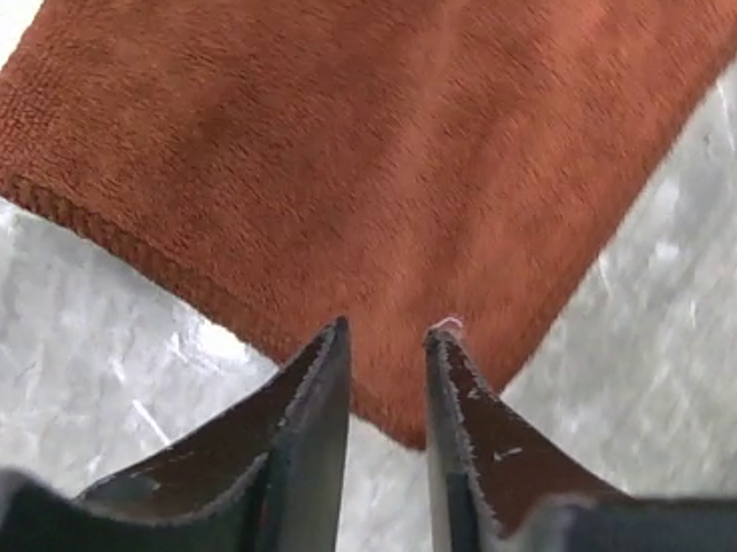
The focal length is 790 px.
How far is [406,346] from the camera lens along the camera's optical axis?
21.6 centimetres

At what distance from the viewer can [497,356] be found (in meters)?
0.224

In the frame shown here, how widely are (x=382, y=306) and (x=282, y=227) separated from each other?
3.5cm

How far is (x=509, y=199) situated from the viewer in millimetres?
209

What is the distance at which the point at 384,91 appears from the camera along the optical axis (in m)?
0.191

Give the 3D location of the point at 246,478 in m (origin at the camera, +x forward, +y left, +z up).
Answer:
(0.079, 0.012, -0.020)

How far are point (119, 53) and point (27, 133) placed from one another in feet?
0.086

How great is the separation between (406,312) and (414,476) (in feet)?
0.186

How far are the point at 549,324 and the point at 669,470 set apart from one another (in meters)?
0.078

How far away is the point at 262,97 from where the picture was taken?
0.185 metres

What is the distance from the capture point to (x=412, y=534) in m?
0.245

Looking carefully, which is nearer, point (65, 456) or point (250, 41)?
point (250, 41)

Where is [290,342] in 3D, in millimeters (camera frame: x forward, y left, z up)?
(208, 20, -17)

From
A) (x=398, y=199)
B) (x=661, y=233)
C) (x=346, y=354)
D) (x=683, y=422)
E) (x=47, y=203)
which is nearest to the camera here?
(x=346, y=354)

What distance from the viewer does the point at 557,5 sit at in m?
0.192

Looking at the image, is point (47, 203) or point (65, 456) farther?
point (65, 456)

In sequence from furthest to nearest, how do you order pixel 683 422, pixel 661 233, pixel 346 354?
pixel 683 422
pixel 661 233
pixel 346 354

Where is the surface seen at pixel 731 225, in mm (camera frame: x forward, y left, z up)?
(232, -111, 15)

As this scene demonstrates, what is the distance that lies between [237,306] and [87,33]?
0.073 meters

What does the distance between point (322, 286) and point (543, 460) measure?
125mm

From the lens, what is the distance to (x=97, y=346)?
20.4cm

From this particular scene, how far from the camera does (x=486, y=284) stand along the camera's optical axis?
0.216m
